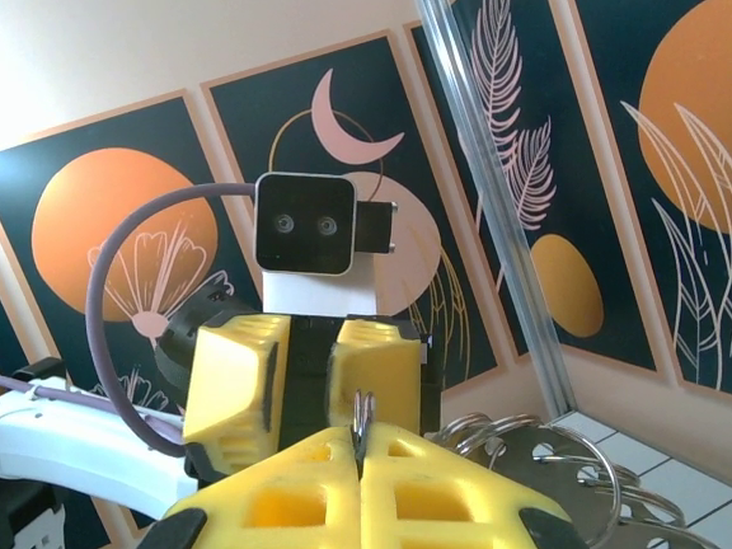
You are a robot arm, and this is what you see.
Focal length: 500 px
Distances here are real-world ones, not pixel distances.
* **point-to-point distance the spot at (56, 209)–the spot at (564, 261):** 77.8 cm
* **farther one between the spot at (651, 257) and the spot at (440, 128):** the spot at (440, 128)
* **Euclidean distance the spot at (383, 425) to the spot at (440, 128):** 83.8 cm
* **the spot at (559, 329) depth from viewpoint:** 88.7 cm
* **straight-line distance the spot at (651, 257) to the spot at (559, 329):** 28.2 cm
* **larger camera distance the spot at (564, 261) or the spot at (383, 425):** the spot at (564, 261)
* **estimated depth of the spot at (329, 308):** 22.4 cm
